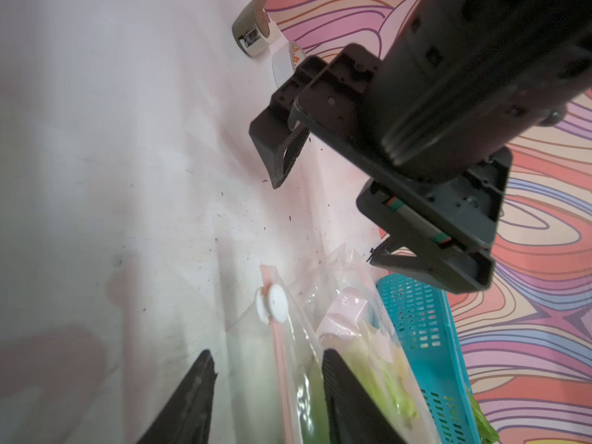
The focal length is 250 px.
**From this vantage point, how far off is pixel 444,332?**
Pixel 444,332 sits 32.2 centimetres from the camera.

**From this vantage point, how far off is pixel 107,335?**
Pixel 107,335 sits 9.0 centimetres from the camera.

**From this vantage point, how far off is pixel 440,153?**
Pixel 440,153 sits 10.5 centimetres from the camera.

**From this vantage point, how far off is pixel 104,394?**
Pixel 104,394 sits 8.6 centimetres from the camera.

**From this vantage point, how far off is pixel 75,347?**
Pixel 75,347 sits 8.0 centimetres from the camera.

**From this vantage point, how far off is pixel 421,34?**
Pixel 421,34 sits 8.6 centimetres from the camera.

